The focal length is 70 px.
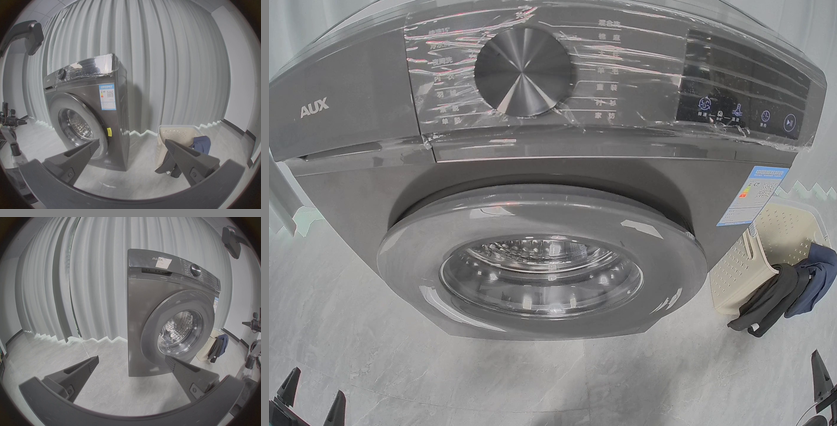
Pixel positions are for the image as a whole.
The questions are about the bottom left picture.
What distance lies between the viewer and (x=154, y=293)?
0.253 meters

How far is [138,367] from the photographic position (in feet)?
1.445

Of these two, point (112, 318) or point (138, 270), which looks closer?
point (138, 270)

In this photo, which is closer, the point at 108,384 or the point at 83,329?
the point at 108,384

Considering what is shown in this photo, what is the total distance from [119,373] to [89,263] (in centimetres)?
115.3

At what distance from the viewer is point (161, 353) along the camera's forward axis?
0.362 metres

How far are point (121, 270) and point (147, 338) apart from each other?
70.2cm

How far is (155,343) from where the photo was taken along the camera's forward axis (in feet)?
1.066

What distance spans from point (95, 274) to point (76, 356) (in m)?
0.974

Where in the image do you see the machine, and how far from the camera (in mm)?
(141, 326), 310 mm

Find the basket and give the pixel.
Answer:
(202,354)

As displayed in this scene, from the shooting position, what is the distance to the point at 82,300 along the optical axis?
749 mm

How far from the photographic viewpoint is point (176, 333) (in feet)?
1.364

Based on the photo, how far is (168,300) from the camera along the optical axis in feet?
0.757

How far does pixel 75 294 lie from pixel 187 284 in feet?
3.303

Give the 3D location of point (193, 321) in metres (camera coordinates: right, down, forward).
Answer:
(0.391, 0.001, 0.346)

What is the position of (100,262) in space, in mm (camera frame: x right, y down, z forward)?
(-318, -619, 579)

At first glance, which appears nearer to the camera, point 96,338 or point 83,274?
point 83,274

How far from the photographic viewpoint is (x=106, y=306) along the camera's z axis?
76.0cm
